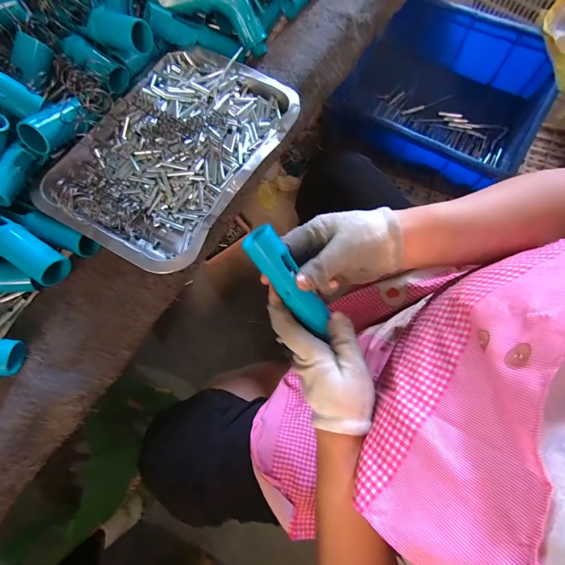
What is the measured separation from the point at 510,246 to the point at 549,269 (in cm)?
9.1

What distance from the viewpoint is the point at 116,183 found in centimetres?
32.9

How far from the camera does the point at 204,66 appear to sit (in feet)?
1.195

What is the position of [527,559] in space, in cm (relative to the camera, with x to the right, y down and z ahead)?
(11.6, 13.1, 15.0)

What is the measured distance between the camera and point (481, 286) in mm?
250

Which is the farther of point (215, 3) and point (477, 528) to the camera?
point (215, 3)

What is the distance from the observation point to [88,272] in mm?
311

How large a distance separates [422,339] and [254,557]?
31.85 inches

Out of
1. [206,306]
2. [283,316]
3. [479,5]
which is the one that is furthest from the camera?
[479,5]

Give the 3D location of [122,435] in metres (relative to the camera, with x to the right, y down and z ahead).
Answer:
(-0.290, 0.278, 0.574)

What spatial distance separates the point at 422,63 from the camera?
74.5 centimetres

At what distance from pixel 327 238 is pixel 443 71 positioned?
0.730 m

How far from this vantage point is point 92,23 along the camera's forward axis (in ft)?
1.088

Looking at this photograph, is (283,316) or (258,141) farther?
(258,141)

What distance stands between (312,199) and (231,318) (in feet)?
1.514

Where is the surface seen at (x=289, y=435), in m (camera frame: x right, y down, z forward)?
(0.009, 0.205, 0.422)

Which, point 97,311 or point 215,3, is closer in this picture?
point 97,311

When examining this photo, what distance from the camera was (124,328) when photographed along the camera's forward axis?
32.1 cm

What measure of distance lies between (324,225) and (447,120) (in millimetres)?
645

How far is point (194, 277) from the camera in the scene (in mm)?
909

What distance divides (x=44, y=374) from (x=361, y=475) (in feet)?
0.926

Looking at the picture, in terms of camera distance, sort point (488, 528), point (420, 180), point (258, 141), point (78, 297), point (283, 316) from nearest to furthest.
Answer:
point (488, 528) < point (283, 316) < point (78, 297) < point (258, 141) < point (420, 180)

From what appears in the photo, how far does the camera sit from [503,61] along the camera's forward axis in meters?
0.674
